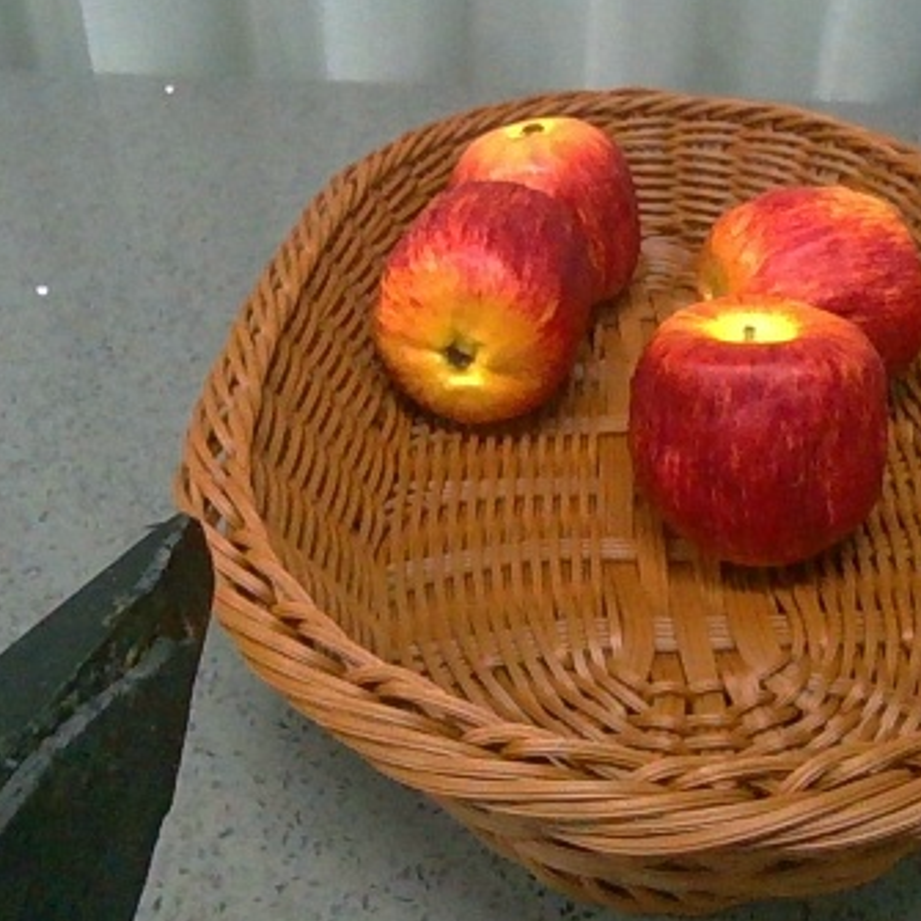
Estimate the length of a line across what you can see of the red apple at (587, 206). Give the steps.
Actual size ≈ 6.7 cm
Endpoints: (496, 129), (639, 249)
Size in the image = √((639 - 496)² + (249 - 129)²) = 187 px
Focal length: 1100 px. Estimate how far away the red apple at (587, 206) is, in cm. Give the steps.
Distance from the camera = focal length × actual size / size in the image = 1100 × 6.7 / 187 = 39.4 cm
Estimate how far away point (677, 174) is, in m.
0.46
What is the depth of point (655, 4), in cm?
65.4
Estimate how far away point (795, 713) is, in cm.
25.2
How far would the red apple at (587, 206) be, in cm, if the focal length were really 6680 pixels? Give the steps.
Distance from the camera = focal length × actual size / size in the image = 6680 × 6.7 / 187 = 239.3 cm
